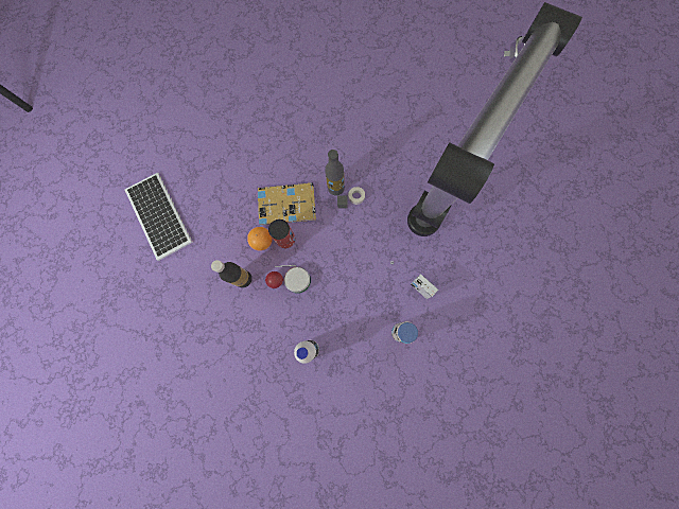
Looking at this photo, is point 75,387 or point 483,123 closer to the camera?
point 483,123

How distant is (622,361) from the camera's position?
1033 millimetres

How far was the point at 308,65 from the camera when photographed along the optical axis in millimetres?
1310

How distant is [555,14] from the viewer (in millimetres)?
769

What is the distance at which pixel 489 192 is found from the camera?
1.17 m

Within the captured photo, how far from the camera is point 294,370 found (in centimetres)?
105.5

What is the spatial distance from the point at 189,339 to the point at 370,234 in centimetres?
68.9

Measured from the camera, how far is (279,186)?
118.2 cm

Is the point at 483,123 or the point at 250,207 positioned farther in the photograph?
the point at 250,207

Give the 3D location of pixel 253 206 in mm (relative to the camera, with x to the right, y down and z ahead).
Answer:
(-305, -171, 1184)

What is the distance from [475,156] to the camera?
618 mm

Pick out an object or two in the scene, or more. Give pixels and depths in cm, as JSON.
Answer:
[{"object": "can", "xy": [297, 279], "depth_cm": 108.5}, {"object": "box", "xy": [423, 286], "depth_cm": 102.2}, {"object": "bottle", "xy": [232, 274], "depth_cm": 96.9}, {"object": "book", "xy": [286, 204], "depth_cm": 116.6}]

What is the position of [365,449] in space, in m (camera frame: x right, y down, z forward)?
(0.077, 0.580, 0.999)

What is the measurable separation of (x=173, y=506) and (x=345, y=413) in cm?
56.5

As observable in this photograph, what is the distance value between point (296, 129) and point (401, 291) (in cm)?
70.4

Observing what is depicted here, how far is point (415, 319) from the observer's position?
107.9cm

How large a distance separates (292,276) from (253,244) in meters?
0.16
